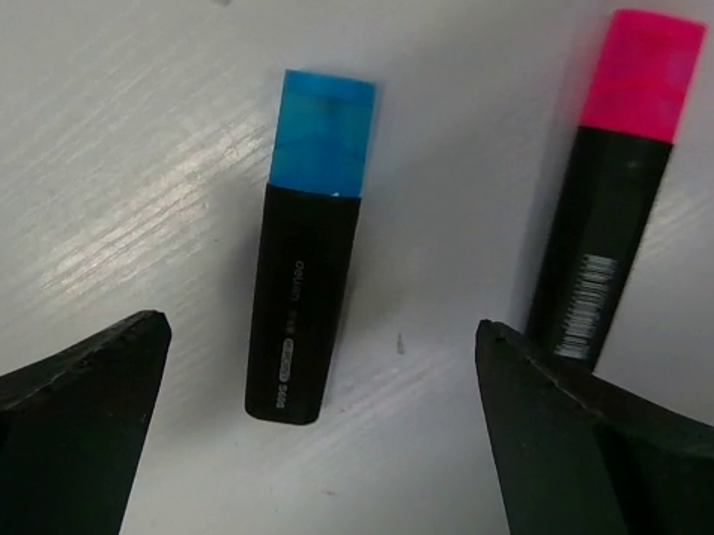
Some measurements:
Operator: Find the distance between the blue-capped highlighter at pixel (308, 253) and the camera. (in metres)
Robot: The camera is 0.169 m from the blue-capped highlighter at pixel (308, 253).
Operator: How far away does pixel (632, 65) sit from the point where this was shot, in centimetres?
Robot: It's about 16.2 cm away.
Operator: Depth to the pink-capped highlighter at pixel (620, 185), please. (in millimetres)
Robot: It's roughly 167 mm from the lens.
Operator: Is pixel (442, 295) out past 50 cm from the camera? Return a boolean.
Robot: False
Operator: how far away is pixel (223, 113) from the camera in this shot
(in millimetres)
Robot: It's roughly 173 mm from the lens.
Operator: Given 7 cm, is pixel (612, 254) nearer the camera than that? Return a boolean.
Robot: False
